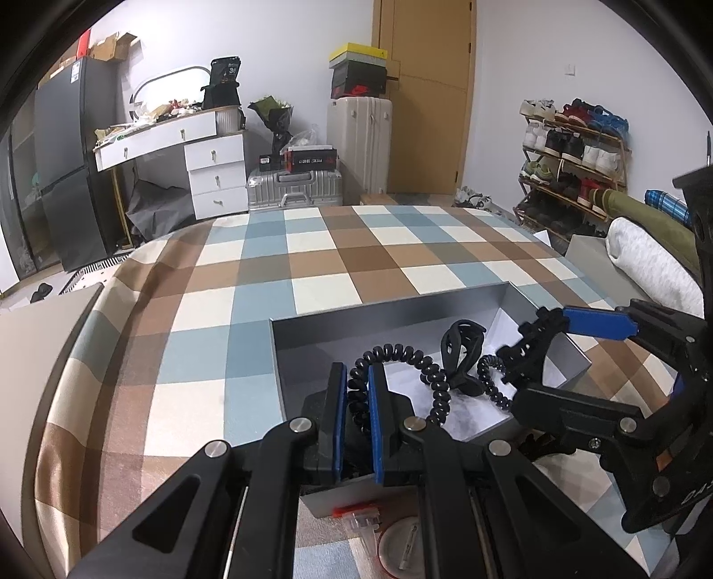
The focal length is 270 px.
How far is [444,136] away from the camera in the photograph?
1858 mm

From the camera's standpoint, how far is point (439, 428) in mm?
75

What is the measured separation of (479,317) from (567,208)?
158.7cm

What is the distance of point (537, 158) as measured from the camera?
1.262 metres

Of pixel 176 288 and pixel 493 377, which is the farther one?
pixel 176 288

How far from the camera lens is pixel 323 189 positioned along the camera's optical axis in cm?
124.7

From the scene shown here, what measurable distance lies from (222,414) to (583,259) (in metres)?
0.556

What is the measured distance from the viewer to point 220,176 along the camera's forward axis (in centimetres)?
126.0

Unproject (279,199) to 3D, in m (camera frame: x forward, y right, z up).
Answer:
(1.220, -0.373, 0.503)

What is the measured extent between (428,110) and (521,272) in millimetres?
2016

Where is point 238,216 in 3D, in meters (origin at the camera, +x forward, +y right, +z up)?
(0.448, -0.214, 0.159)

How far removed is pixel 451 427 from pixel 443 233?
1.113 feet

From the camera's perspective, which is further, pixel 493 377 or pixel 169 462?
pixel 493 377

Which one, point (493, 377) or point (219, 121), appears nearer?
point (493, 377)

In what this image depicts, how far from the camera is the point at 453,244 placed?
15.43 inches

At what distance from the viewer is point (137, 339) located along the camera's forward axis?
0.201 m

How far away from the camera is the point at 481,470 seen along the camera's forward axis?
0.061 meters

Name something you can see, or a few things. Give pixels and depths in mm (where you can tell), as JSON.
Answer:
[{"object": "ribbed silver aluminium suitcase", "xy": [292, 189], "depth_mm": 1206}, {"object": "cream upright suitcase", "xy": [358, 143], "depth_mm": 1321}, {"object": "dark grey fridge", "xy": [71, 152]}, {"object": "tan wooden door", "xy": [427, 89], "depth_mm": 1579}, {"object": "wooden shoe rack", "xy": [593, 174]}]
